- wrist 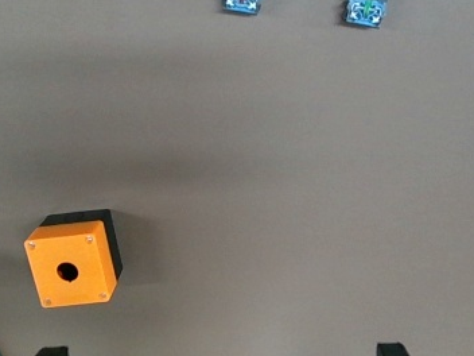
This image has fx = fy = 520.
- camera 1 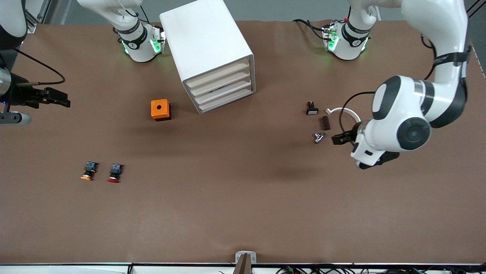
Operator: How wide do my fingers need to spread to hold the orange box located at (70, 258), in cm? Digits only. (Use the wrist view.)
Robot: 8.7
